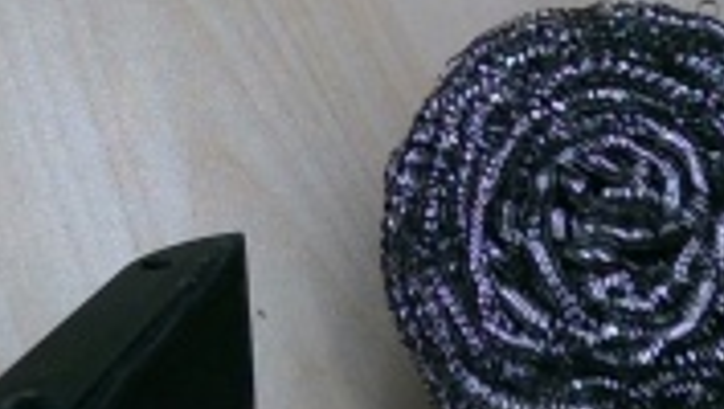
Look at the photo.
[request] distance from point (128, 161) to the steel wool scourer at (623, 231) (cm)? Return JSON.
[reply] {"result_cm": 8.3}
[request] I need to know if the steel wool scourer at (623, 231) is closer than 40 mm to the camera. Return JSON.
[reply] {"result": false}
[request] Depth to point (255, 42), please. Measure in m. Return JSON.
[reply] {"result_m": 0.147}
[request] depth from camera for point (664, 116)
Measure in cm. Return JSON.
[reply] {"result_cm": 9.8}
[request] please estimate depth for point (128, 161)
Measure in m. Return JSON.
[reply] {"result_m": 0.146}
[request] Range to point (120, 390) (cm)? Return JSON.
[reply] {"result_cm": 7.1}
